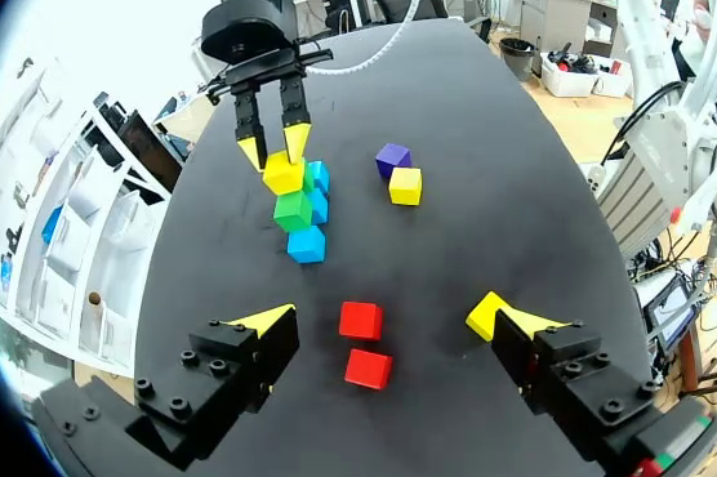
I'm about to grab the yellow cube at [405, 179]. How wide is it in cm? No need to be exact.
3
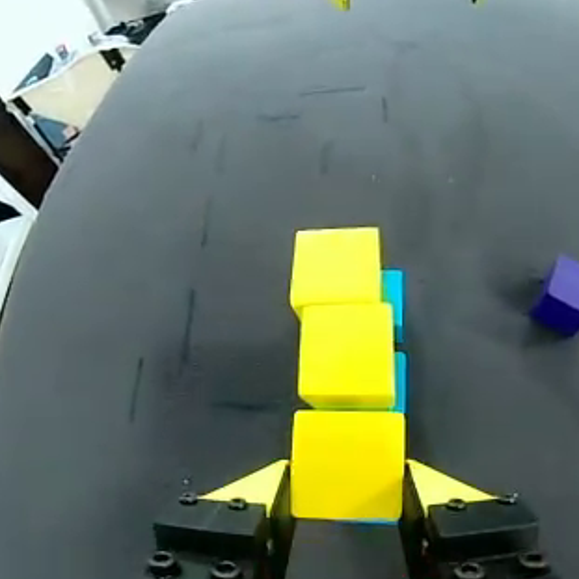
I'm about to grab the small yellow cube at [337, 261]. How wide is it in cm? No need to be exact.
3
